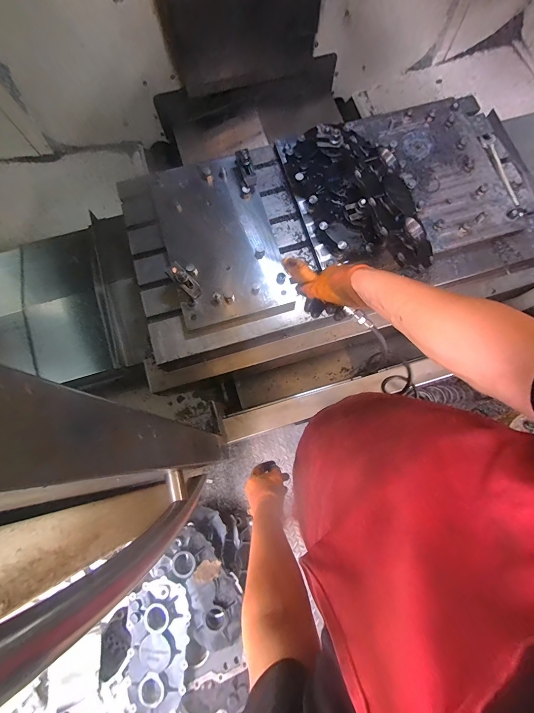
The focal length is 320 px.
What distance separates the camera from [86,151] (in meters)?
1.61

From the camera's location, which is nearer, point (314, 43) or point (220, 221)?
point (220, 221)

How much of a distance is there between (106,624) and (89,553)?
1112 millimetres

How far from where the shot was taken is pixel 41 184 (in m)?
1.52

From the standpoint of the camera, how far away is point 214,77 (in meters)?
1.37

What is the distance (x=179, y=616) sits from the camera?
1.14 meters

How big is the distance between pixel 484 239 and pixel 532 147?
82.6 cm

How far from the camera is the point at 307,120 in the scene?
4.743 ft

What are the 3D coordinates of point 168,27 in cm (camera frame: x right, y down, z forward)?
(-38.1, -127.0, 122.3)

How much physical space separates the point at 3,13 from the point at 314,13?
1.16m

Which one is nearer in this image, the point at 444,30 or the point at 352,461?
the point at 352,461

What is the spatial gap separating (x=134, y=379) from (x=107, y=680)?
3.615ft

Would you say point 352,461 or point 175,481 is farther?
point 175,481

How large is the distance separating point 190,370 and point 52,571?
62.3cm

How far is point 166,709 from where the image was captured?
1.11 m

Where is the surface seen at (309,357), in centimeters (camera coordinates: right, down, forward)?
(15.9, 0.3, 119.6)

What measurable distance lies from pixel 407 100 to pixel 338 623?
2.41m

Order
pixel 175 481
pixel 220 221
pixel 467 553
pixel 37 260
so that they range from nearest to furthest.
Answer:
pixel 467 553 → pixel 175 481 → pixel 220 221 → pixel 37 260

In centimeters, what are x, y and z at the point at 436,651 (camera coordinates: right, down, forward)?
(10.1, 17.5, 18.8)

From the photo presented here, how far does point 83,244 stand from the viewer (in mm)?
1110

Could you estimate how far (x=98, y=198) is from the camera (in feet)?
5.01

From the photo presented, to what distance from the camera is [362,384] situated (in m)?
0.98

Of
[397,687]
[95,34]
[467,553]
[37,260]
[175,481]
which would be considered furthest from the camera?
[95,34]
